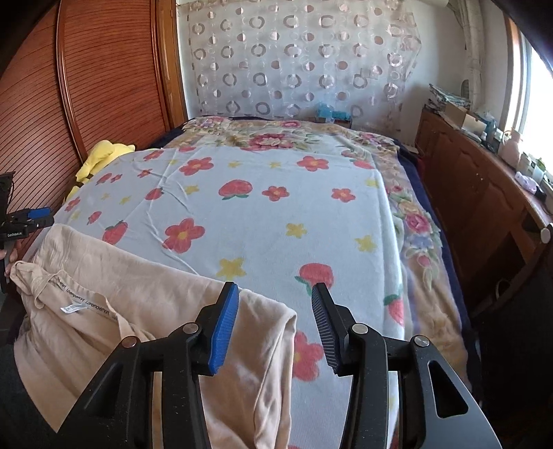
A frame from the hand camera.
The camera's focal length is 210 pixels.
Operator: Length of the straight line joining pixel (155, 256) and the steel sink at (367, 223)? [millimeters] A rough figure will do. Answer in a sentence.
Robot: The camera can't see the steel sink from here.
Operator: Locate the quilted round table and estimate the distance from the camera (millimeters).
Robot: I don't see any quilted round table in this image.
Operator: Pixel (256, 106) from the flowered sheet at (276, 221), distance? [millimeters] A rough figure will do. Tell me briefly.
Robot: Looks like 2053mm.
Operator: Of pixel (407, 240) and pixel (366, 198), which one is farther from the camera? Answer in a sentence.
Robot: I'd go with pixel (407, 240).
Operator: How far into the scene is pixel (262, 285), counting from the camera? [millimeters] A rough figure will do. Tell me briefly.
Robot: Looks like 151mm.
